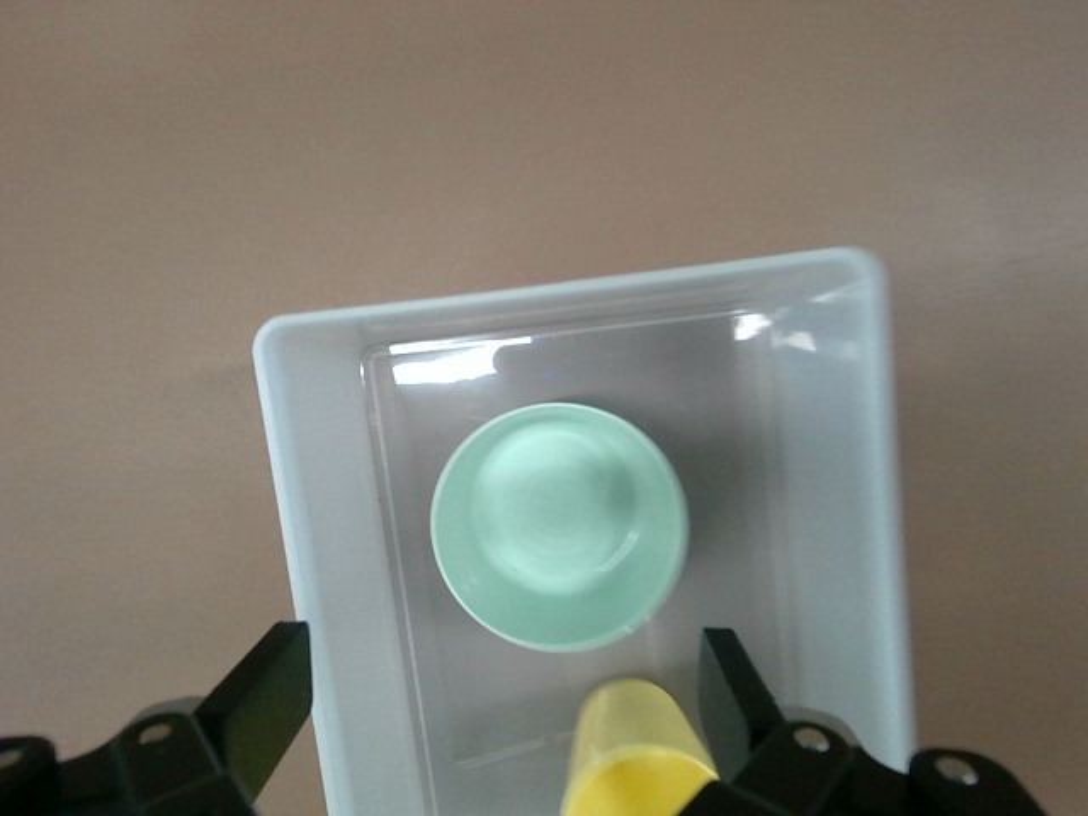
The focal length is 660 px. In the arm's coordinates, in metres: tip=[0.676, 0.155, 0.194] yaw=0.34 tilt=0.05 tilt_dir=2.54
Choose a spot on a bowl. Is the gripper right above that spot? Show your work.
Bowl: pixel (556, 522)
Spot straight below the gripper: (542, 514)
Offset right in the picture ≈ 0.008 m
Offset up in the picture ≈ -0.005 m
Picture right, in the arm's axes = (cos(yaw), sin(yaw)) = (cos(0.34), sin(0.34)) = (0.943, 0.333)
Picture up, in the arm's axes = (-sin(yaw), cos(yaw)) = (-0.333, 0.943)
Move = offset right × picture right + offset up × picture up = 0.008 × (0.943, 0.333) + (-0.005) × (-0.333, 0.943) = (0.009, -0.002) m
Goal = tip + move = (0.676, 0.155) + (0.009, -0.002) = (0.685, 0.153) m
Length of the move = √(0.009² + (-0.002)²) = 0.009 m
Lined up (within 0.02 m)? 0.009 < 0.02, so yes
